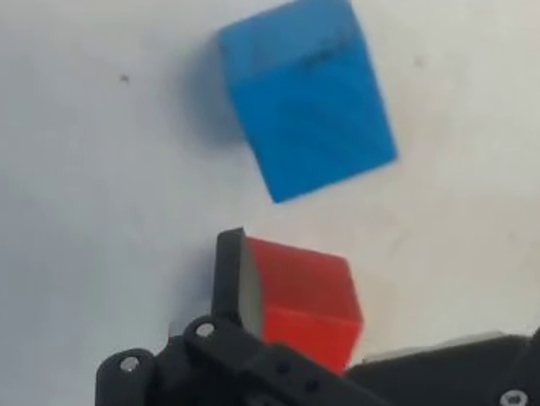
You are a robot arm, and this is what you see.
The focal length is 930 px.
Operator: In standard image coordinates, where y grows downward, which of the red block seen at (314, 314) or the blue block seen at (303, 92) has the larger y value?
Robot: The red block
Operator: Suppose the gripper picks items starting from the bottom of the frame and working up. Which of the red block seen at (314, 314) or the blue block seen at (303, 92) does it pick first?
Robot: The red block
